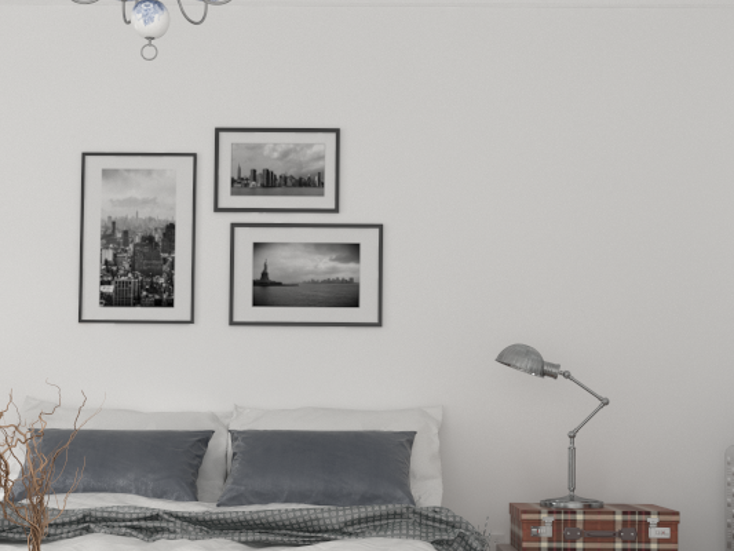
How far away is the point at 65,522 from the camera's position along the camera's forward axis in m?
3.83

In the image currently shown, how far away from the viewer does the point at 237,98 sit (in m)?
5.90

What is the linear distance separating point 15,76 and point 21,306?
1101 millimetres

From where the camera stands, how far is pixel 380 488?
497 cm

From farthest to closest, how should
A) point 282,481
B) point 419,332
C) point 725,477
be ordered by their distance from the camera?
point 419,332 > point 725,477 > point 282,481

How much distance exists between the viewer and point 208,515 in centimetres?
383

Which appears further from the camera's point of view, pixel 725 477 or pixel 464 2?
pixel 464 2

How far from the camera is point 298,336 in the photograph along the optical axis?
575 centimetres

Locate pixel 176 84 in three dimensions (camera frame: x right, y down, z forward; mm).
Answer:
(-904, -902, 5911)

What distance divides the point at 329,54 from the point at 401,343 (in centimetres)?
142

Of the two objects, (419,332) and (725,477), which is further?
(419,332)

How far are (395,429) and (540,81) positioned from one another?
71.1 inches

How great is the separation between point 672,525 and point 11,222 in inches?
131

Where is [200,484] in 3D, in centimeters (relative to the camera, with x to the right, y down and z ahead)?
(-73, 91, 530)

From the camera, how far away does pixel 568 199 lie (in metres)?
5.81

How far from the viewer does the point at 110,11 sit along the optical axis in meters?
5.96

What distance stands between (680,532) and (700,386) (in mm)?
688

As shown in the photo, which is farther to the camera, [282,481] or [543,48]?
[543,48]

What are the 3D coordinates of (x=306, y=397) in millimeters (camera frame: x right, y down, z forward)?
(-285, 573, 5714)

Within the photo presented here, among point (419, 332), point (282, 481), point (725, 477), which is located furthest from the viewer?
point (419, 332)

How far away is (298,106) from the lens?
589 cm

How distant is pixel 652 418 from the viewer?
567 cm

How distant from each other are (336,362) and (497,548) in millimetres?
1149
